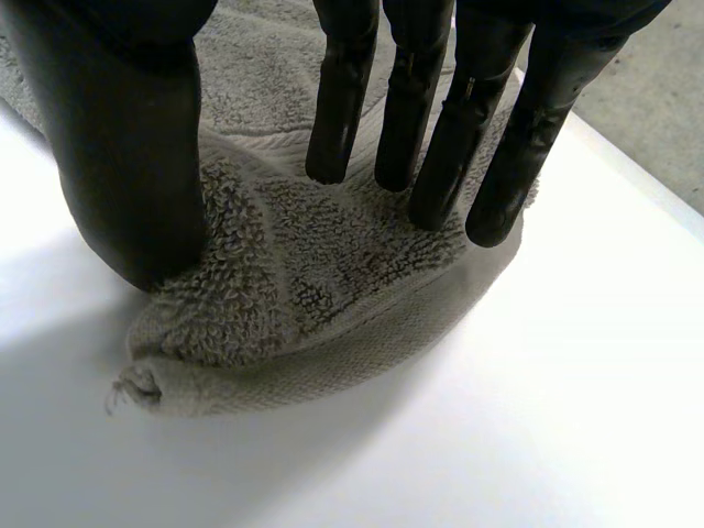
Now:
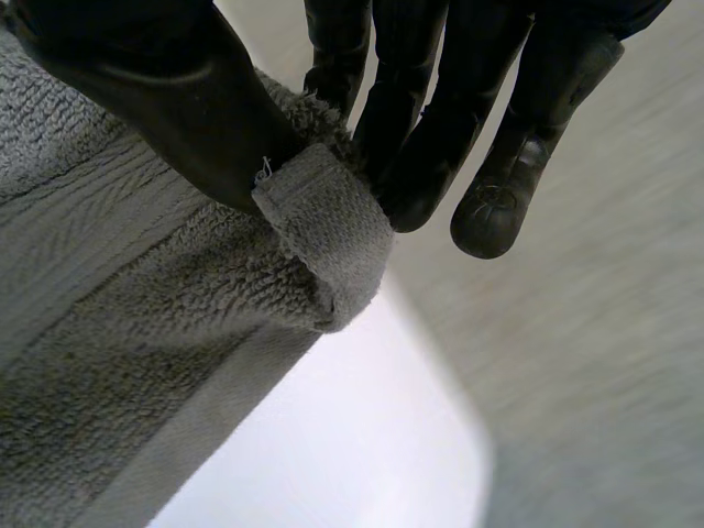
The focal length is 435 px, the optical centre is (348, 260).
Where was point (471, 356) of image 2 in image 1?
out of view
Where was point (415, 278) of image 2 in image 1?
[693, 162]
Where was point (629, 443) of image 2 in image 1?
out of view
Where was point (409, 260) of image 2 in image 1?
[680, 143]
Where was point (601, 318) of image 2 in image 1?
out of view
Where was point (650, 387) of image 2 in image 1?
out of view
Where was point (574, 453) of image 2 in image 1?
out of view
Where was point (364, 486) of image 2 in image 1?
out of view
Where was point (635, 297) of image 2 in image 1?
out of view
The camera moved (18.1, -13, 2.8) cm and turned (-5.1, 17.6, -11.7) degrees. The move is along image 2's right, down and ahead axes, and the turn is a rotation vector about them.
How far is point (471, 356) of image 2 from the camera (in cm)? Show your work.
Match in image 1: out of view, so can't triangulate
Depth by eye: about 61.1 cm
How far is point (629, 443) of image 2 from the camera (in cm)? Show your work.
Match in image 1: out of view, so can't triangulate
Depth by eye: about 54.9 cm
